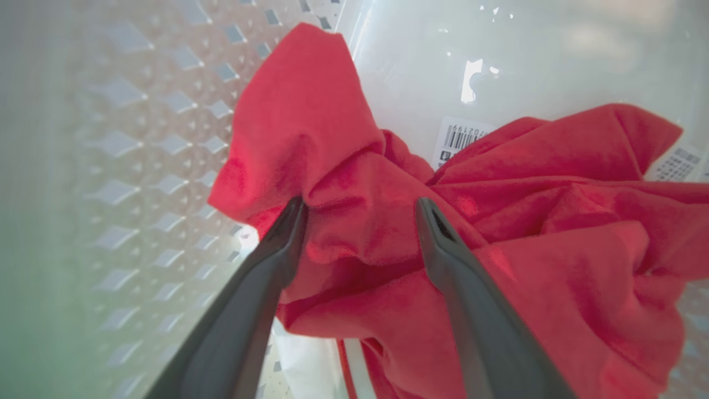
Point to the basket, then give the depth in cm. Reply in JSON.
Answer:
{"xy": [139, 167], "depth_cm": 6.8}

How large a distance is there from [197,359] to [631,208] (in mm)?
147

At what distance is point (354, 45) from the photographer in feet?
0.471

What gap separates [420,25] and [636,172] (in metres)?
0.117

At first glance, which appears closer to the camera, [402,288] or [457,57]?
[402,288]

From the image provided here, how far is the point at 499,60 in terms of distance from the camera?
0.137 m

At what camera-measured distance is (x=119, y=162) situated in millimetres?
64

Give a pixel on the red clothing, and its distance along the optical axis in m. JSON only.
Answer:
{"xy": [343, 144], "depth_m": 0.087}

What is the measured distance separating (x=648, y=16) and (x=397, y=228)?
0.157 meters

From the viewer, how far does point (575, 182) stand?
0.347 ft

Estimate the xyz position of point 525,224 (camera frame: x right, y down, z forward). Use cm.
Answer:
(7.0, 1.4, 10.9)

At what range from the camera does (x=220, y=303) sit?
0.209 feet

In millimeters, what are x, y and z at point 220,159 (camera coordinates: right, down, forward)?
(-46, -11, 94)

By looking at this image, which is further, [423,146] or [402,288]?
[423,146]

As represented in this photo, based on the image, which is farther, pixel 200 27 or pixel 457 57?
pixel 457 57

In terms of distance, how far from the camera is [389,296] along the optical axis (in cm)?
9.9

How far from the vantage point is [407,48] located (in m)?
0.143

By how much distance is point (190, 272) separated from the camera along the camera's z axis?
0.093 metres

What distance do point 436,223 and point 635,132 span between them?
96 mm
